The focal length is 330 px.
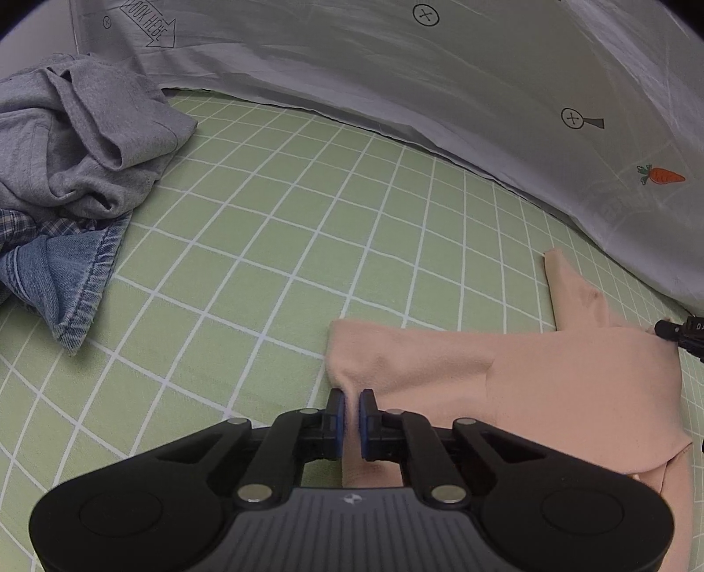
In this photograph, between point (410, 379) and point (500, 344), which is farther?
point (500, 344)

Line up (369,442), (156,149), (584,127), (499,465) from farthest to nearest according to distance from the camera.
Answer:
(584,127) > (156,149) > (369,442) > (499,465)

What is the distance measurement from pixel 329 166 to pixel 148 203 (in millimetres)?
165

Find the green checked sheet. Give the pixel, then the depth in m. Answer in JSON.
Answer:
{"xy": [273, 264], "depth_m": 0.207}

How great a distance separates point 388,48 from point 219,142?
0.696 feet

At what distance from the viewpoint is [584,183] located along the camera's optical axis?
0.999ft

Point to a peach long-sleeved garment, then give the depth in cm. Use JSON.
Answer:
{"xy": [550, 379], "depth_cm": 19.9}

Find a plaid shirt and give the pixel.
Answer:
[18, 225]

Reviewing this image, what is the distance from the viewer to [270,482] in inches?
2.48

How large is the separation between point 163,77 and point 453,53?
0.402m

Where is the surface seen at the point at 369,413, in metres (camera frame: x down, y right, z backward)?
(0.034, 0.006, -0.114)

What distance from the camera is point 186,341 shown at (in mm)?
167

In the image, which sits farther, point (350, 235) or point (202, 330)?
point (350, 235)

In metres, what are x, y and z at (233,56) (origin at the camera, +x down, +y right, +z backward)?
(-0.349, -0.155, -0.307)

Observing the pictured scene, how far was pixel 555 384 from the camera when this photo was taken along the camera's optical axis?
0.644 feet

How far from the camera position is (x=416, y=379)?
6.74 inches

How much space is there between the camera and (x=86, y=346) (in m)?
0.147

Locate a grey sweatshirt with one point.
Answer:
[84, 137]

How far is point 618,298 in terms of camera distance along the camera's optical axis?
29.6 cm

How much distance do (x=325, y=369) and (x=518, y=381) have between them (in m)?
0.124

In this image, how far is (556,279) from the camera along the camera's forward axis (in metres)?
0.255
